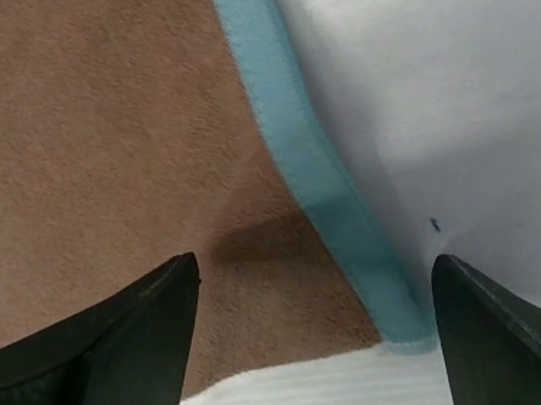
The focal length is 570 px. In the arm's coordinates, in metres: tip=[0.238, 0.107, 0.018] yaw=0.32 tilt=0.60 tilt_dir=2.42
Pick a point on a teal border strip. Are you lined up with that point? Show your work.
Teal border strip: pixel (266, 65)
Where the gripper would land if lowered straight down: (327, 253)
Error right in the picture ≈ -0.016 m
Error up in the picture ≈ 0.052 m
Picture right, in the arm's axes = (cos(yaw), sin(yaw)) = (cos(0.32), sin(0.32)) = (0.949, 0.315)
Picture up, in the arm's axes = (-sin(yaw), cos(yaw)) = (-0.315, 0.949)
Move = error right · picture right + error up · picture up = -0.016 · (0.949, 0.315) + 0.052 · (-0.315, 0.949) = (-0.032, 0.044) m
New position = tip + move = (0.238, 0.107) + (-0.032, 0.044) = (0.206, 0.151) m
Distance to move = √((-0.032)² + 0.044²) = 0.054 m
Lined up (within 0.02 m)? 0.054 ≥ 0.02, so no
